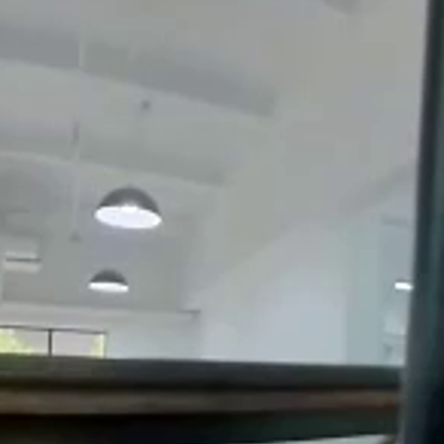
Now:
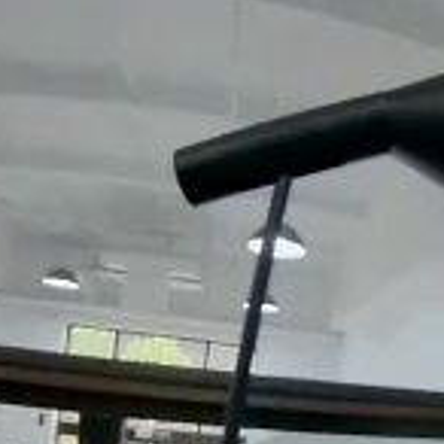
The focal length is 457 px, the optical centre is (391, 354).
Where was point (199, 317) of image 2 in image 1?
[38, 302]
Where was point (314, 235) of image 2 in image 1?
[169, 203]
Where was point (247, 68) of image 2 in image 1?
[101, 13]
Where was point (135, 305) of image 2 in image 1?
out of view
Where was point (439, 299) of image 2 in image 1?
[310, 271]
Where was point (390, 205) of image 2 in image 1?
[249, 170]
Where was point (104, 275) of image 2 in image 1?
out of view
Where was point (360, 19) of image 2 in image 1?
out of view
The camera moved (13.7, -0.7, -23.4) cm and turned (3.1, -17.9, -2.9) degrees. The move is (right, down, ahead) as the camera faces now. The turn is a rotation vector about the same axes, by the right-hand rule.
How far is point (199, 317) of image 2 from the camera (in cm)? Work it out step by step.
Match in image 1: (38, 302)
Lens distortion: too large to triangulate
Depth ~ 743.9 cm
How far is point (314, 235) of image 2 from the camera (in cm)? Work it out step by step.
Match in image 1: (169, 203)
Lens distortion: too large to triangulate
Depth ~ 696.6 cm
